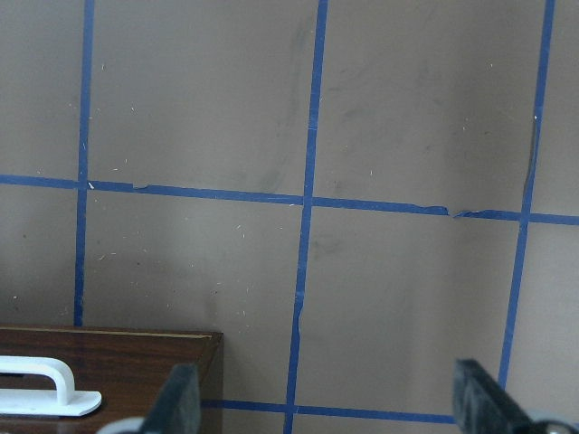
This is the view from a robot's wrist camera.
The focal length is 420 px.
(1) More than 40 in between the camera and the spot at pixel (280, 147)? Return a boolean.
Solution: False
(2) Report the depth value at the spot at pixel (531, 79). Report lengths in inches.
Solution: 17.4 in.
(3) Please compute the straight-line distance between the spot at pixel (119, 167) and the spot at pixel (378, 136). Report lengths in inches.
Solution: 11.0 in.
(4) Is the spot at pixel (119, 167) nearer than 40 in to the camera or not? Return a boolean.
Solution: True
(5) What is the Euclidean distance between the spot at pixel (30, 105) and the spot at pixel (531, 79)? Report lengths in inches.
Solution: 20.9 in.
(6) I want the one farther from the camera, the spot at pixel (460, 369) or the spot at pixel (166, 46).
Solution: The spot at pixel (166, 46).
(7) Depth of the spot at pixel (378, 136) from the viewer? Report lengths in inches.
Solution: 17.6 in.
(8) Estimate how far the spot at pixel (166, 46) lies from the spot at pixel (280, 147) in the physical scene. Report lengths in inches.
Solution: 6.2 in.
